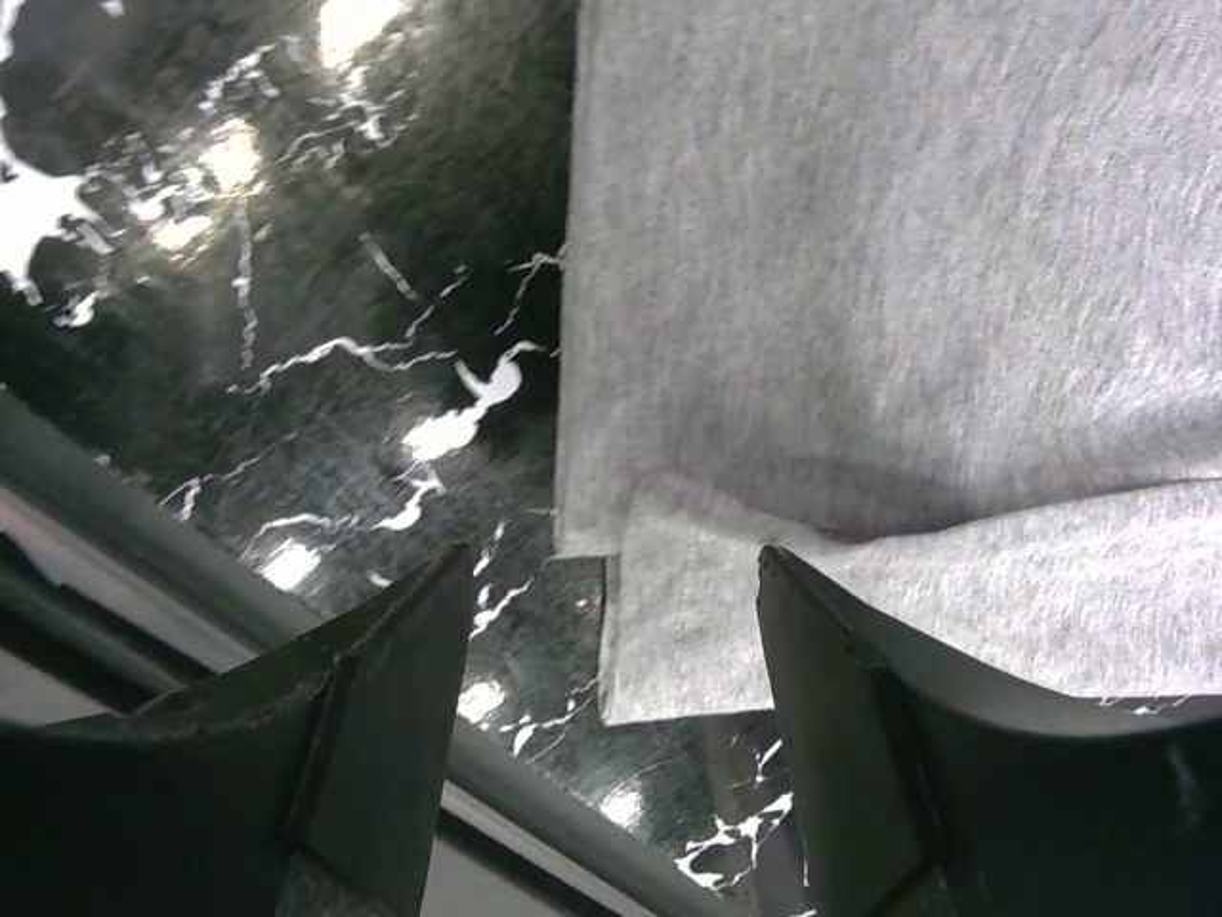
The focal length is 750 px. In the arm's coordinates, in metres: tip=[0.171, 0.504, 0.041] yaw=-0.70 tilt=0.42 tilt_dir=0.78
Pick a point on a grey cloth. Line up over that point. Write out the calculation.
Grey cloth: pixel (892, 281)
Spot straight below the gripper: (607, 514)
Offset right in the picture ≈ 0.060 m
Offset up in the picture ≈ 0.049 m
Picture right, in the arm's axes = (cos(yaw), sin(yaw)) = (cos(-0.70), sin(-0.70)) = (0.765, -0.644)
Picture up, in the arm's axes = (-sin(yaw), cos(yaw)) = (0.644, 0.765)
Move = offset right × picture right + offset up × picture up = 0.060 × (0.765, -0.644) + 0.049 × (0.644, 0.765) = (0.077, -0.001) m
Target = tip + move = (0.171, 0.504) + (0.077, -0.001) = (0.248, 0.503) m
Distance to move = √(0.077² + (-0.001)²) = 0.077 m
Already lined up (within 0.02 m)? 0.077 ≥ 0.02, so no
